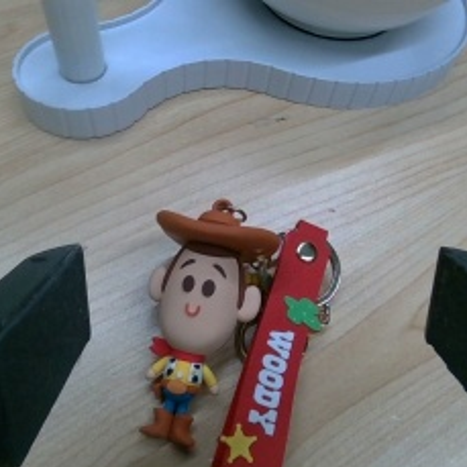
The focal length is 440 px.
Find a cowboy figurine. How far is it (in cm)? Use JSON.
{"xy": [204, 298], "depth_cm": 13.2}
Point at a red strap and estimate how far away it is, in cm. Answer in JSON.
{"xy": [249, 447], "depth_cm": 12.3}
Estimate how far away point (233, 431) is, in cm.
12.5
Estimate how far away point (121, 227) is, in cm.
17.0
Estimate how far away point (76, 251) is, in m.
0.092
